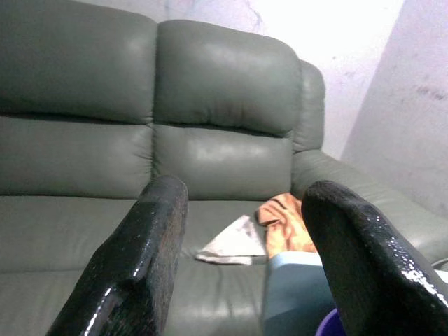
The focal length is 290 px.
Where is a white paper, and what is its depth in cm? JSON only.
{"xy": [231, 243], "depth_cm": 77.7}
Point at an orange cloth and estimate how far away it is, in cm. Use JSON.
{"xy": [283, 224], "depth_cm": 86.2}
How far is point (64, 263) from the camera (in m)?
0.624
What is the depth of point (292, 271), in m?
0.450
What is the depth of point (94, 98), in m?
0.858
